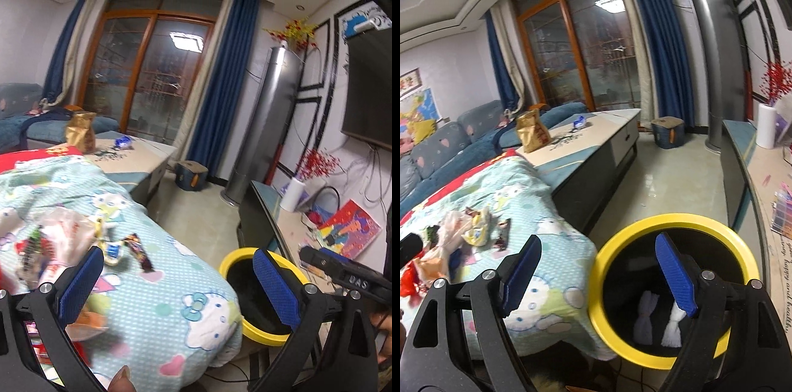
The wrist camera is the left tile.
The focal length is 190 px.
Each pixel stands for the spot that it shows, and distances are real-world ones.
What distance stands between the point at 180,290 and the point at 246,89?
86.12 inches

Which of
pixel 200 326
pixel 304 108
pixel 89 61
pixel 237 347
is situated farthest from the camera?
pixel 89 61

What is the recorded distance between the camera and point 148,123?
2.333 meters

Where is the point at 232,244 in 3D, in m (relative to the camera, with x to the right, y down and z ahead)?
(0.270, 0.355, 1.323)

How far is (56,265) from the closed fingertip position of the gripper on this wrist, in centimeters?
13.0

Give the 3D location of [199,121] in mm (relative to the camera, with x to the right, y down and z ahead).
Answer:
(56, -814, 1932)

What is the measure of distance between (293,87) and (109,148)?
6.022ft

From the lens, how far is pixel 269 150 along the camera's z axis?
1.755 m

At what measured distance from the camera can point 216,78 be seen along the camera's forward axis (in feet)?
5.633

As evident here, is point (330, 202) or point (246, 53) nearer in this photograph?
point (330, 202)

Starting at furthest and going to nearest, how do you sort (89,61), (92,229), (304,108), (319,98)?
(89,61) > (304,108) > (319,98) > (92,229)

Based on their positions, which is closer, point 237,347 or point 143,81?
point 237,347

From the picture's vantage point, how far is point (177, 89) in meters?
2.117

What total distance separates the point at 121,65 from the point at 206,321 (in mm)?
2805

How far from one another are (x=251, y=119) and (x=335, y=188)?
3.630ft

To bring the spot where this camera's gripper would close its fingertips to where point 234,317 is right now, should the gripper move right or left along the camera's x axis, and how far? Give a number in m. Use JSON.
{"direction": "right", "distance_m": 0.071}

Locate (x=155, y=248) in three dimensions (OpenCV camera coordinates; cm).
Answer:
(-6.4, 8.5, 28.4)

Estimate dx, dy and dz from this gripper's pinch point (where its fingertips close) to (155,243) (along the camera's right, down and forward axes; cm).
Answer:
(-5.4, 4.1, 16.4)

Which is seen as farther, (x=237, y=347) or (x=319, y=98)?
(x=319, y=98)

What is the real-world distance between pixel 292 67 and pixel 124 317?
215.4cm

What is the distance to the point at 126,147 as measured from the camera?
1.206 metres

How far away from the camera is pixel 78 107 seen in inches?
77.77

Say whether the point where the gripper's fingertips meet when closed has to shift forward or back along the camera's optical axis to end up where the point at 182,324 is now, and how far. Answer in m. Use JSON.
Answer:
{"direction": "forward", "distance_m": 0.049}

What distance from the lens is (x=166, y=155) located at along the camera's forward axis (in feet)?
4.398

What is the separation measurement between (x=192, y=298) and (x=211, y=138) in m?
1.934

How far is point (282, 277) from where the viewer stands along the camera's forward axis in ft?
0.266

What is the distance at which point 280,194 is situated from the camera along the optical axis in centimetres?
125.8
